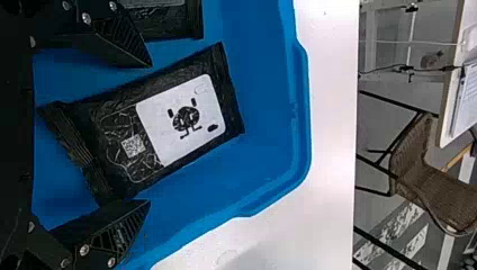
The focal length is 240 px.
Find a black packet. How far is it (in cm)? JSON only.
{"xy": [97, 125], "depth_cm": 16.2}
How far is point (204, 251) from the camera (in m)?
0.286
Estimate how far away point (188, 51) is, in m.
0.211
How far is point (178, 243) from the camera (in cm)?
17.8
